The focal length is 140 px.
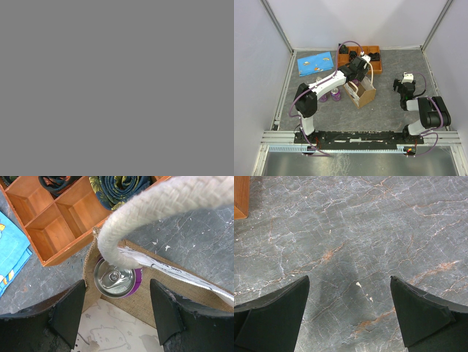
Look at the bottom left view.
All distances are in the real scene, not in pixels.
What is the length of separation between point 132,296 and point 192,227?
0.561ft

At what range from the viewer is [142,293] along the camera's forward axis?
282mm

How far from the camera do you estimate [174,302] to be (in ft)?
0.285

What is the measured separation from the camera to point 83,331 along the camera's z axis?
0.185 m

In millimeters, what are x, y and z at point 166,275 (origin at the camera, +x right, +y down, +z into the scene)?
(89, 22, 269)

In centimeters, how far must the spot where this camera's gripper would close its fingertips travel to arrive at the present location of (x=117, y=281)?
2.7

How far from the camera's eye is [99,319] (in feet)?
0.742

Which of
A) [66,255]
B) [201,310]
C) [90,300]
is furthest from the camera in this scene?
[66,255]

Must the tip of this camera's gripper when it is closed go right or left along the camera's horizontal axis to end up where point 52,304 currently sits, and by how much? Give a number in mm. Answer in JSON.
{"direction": "left", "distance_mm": 36}

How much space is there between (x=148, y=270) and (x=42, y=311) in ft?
0.743

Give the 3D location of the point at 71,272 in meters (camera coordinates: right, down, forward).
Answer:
(-0.108, 0.021, 0.319)

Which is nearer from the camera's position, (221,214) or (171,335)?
(171,335)

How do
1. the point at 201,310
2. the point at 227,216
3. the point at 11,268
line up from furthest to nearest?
1. the point at 11,268
2. the point at 227,216
3. the point at 201,310

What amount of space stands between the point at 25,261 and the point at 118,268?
0.928ft

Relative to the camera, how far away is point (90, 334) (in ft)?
0.626

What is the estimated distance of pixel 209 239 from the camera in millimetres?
248

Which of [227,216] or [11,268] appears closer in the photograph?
[227,216]

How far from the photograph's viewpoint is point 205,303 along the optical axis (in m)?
0.256

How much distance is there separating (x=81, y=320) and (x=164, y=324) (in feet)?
0.436

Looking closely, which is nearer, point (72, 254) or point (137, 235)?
point (137, 235)

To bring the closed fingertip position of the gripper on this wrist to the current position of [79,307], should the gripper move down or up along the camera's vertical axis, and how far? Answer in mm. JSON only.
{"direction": "down", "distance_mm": 19}

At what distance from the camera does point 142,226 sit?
274 millimetres

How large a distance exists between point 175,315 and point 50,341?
0.227 ft

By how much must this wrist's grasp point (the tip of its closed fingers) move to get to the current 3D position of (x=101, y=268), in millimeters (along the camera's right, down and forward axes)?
(-20, -13, 30)

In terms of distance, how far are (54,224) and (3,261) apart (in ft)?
0.553

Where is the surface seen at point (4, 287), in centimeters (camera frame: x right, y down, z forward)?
(-29.3, 6.0, 35.9)

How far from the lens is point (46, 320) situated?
0.070m
